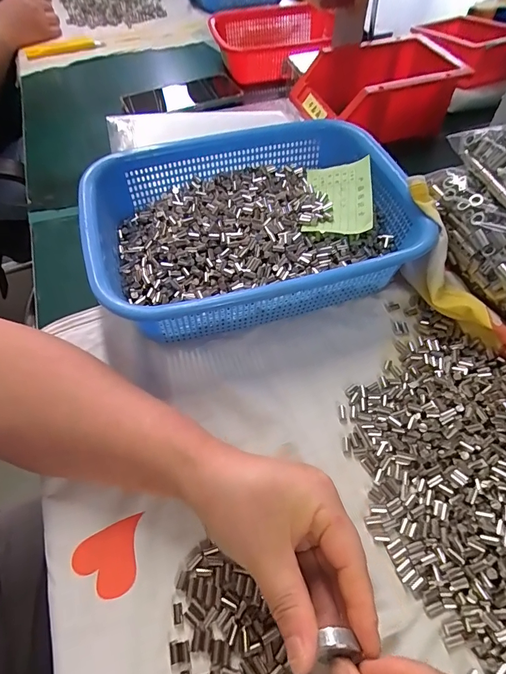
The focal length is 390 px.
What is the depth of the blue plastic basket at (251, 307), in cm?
36.7
